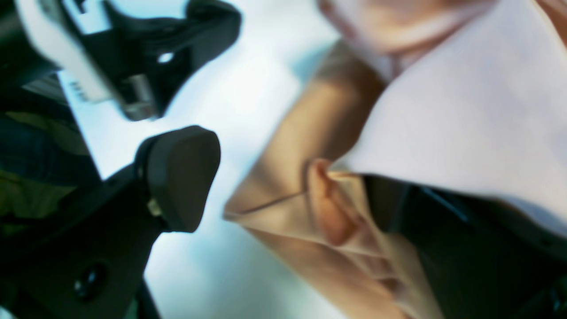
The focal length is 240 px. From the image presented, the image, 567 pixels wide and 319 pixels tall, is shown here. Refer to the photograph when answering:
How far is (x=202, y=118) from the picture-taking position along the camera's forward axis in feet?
0.748
